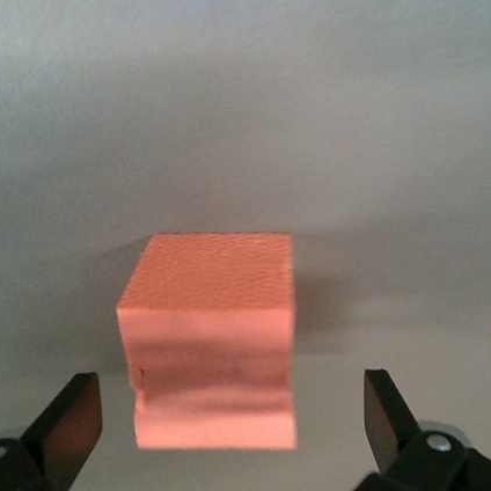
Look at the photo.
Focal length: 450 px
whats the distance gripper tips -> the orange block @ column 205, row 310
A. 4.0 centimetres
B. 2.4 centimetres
A
